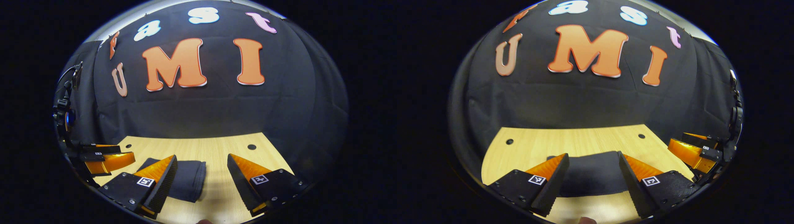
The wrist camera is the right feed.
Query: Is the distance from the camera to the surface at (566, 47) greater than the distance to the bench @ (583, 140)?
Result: No.
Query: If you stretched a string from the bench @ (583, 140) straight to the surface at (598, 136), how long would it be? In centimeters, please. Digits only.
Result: 10.3
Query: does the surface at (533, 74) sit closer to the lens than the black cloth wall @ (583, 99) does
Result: Yes.
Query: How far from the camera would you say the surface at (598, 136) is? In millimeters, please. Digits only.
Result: 611
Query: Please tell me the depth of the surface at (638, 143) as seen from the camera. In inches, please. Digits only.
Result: 22.6
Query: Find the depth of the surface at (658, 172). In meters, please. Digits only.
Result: 0.076
